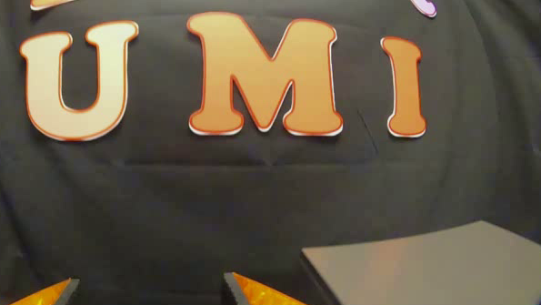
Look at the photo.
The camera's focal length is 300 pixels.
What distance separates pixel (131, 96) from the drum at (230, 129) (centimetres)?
I can't tell, because I don't see any drum.
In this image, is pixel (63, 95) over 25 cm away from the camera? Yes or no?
Yes.
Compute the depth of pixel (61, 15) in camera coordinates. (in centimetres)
Pixel (61, 15) appears at a camera distance of 47.9 cm.
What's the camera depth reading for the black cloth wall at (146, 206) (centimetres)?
The range from the camera to the black cloth wall at (146, 206) is 54.1 cm.
